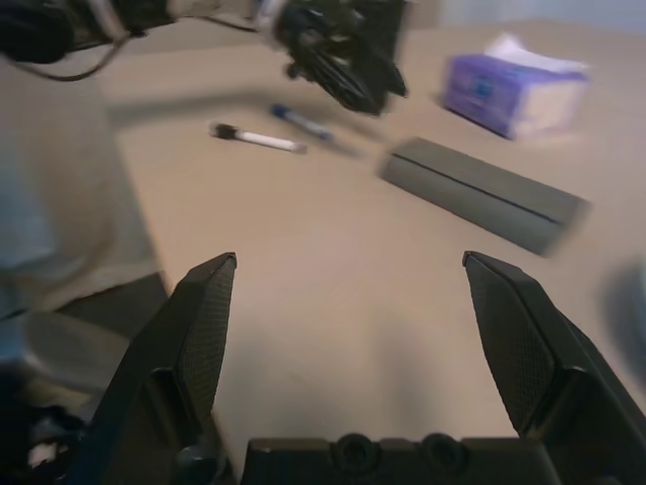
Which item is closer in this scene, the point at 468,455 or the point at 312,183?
the point at 468,455

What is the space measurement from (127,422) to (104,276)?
145.0 centimetres

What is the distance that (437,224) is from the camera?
1.059 feet

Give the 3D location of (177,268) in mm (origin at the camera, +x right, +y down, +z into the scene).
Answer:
(-100, 18, 283)

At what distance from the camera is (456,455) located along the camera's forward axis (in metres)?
0.06

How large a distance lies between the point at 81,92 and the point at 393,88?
986 mm

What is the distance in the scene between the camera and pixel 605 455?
0.226 feet

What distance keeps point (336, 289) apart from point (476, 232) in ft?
0.42

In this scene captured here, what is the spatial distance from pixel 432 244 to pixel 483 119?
247 millimetres

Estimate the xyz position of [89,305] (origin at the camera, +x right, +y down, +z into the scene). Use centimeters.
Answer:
(-75.2, 20.6, 129.6)

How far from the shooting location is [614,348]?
22.8 cm

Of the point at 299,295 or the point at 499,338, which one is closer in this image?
the point at 499,338

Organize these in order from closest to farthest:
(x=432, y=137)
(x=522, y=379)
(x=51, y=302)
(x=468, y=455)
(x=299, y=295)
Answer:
(x=468, y=455), (x=522, y=379), (x=299, y=295), (x=432, y=137), (x=51, y=302)

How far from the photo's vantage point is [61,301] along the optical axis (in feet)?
4.21

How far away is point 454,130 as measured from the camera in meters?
0.47

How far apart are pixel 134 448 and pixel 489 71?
49.9 centimetres

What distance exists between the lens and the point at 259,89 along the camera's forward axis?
22.75 inches

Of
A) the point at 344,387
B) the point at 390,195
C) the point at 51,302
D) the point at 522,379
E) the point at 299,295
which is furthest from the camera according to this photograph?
the point at 51,302

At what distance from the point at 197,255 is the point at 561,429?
25.6 centimetres

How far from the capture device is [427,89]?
0.59 meters

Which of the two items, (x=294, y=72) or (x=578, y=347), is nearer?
(x=578, y=347)

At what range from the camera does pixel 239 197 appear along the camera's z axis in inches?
13.94

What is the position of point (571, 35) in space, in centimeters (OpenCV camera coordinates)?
(56.9, -46.4, 87.9)
